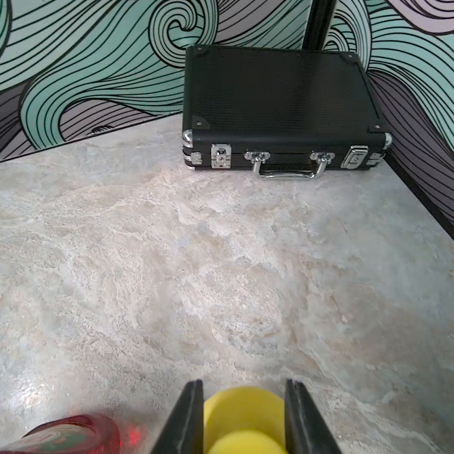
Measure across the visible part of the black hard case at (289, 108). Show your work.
True size ≈ 29.3 cm
Edges: (184, 105), (382, 112)
Size in pixels = √((382 - 184)² + (112 - 105)²) = 198 px
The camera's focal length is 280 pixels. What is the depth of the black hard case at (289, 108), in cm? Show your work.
Distance = focal length × true size / size in pixels = 280 × 29.3 / 198 = 41.4 cm
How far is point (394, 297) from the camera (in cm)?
36.0
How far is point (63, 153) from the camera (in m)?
0.417
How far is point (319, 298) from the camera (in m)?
0.351
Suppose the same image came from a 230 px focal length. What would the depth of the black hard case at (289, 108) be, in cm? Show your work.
Distance = focal length × true size / size in pixels = 230 × 29.3 / 198 = 34.0 cm
